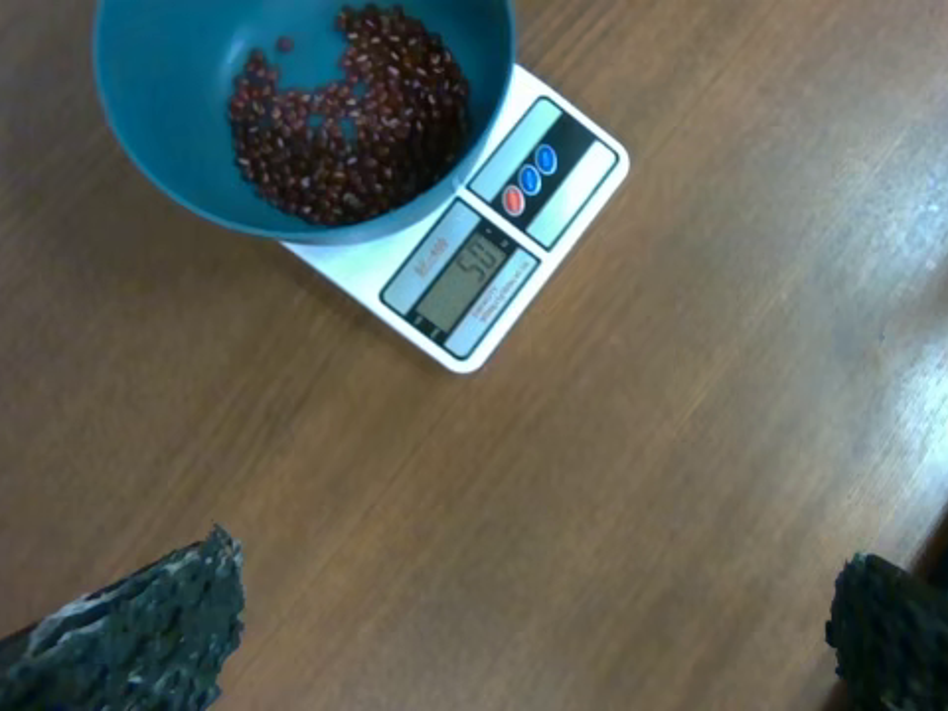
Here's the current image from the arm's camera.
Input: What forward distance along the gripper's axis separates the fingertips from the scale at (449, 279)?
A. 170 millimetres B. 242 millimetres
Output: B. 242 millimetres
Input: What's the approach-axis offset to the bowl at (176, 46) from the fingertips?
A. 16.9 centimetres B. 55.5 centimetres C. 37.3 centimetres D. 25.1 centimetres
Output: D. 25.1 centimetres
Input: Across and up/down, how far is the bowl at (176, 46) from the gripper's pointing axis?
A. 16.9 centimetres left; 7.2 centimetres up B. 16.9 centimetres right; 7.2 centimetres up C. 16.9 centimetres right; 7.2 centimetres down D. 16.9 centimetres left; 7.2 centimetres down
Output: A. 16.9 centimetres left; 7.2 centimetres up
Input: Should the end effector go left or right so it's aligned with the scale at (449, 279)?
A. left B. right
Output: A. left
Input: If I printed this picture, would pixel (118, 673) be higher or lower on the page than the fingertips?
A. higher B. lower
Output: B. lower
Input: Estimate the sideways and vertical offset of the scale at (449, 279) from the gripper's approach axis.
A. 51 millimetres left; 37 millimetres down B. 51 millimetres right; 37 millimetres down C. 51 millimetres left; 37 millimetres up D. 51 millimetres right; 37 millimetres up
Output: A. 51 millimetres left; 37 millimetres down
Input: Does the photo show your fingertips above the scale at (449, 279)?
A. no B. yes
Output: A. no
